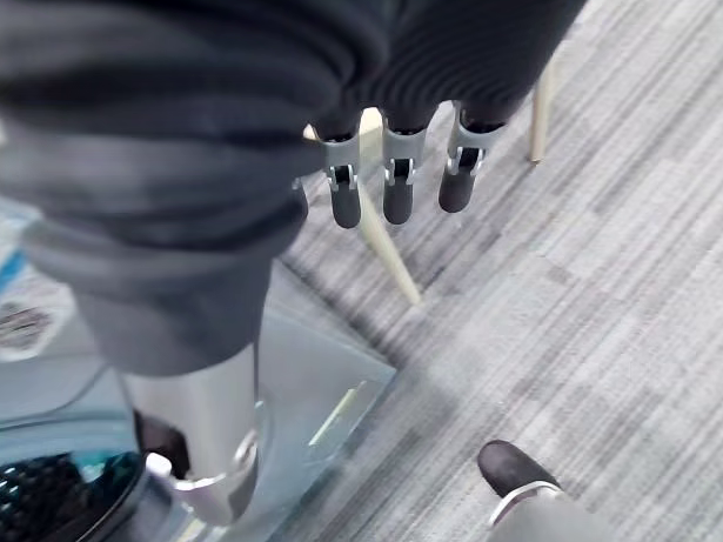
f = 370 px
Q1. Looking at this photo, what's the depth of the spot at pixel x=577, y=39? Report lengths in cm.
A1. 80.1 centimeters

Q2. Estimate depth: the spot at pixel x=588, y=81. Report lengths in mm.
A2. 753 millimeters

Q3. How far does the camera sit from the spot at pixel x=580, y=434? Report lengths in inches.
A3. 21.3 inches

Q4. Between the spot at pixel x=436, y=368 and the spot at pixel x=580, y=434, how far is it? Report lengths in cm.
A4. 21.6 centimeters

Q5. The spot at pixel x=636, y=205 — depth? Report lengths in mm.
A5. 636 millimeters

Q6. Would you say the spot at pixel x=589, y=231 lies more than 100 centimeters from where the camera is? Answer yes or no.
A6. no

